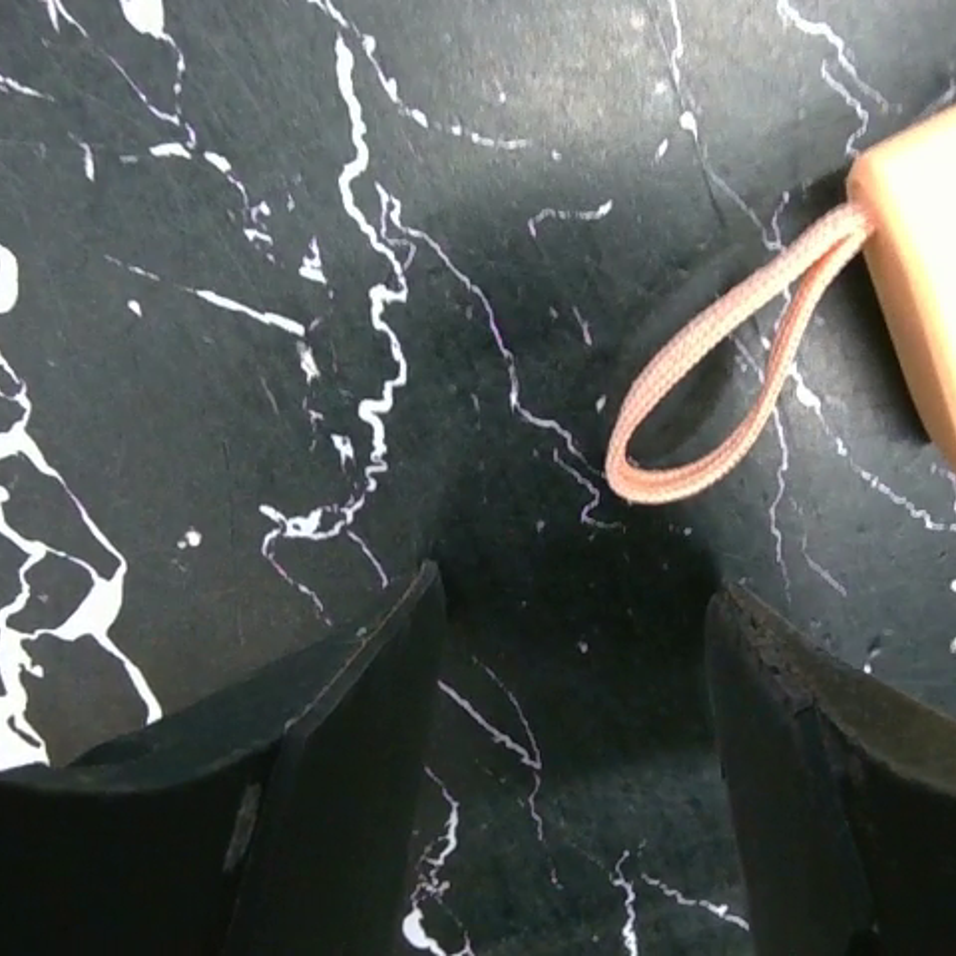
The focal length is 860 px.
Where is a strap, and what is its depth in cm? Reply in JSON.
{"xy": [823, 249], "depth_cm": 11.1}
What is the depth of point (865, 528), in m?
0.147
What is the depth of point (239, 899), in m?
0.063
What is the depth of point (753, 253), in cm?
13.3
